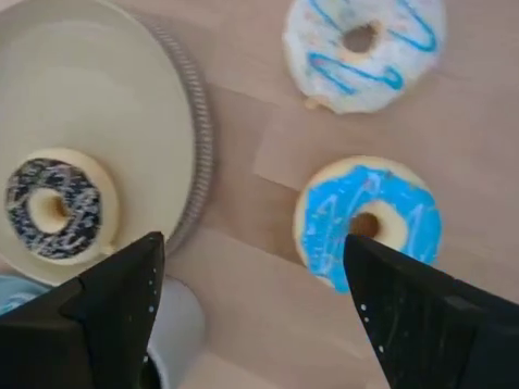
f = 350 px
Query: Considering the light-blue-iced donut at (365,186) and the cream plate at (68,80), which is closer to the gripper's fingertip position?
Result: light-blue-iced donut
Query: Does the white-iced donut at (348,80) appear to the left of the jaws? Answer yes or no.
Result: No
Query: Considering only the image's vertical axis, to reach the light-blue-iced donut at (365,186), which way does the white-iced donut at (348,80) need to move?
Result: down
